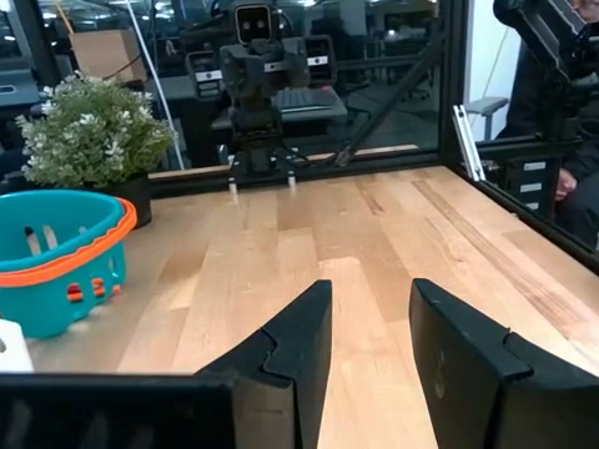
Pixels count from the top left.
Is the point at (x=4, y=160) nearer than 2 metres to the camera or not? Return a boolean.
False
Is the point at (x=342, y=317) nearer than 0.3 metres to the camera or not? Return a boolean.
False
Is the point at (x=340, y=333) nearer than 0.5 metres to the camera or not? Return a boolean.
True
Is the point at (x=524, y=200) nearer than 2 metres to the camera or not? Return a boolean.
True
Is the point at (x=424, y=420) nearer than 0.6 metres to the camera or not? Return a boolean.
True
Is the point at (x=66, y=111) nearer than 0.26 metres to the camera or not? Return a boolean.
False
